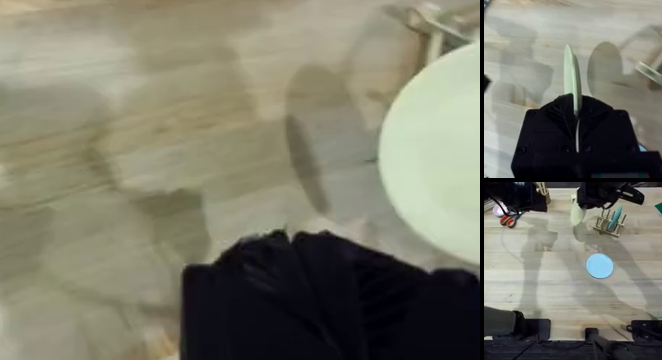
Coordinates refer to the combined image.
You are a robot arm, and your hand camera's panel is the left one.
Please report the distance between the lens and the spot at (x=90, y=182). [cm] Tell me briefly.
Close to 31 cm.
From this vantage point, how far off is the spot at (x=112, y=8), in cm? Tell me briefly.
I'd estimate 32 cm.
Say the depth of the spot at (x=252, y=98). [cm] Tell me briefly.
37 cm.
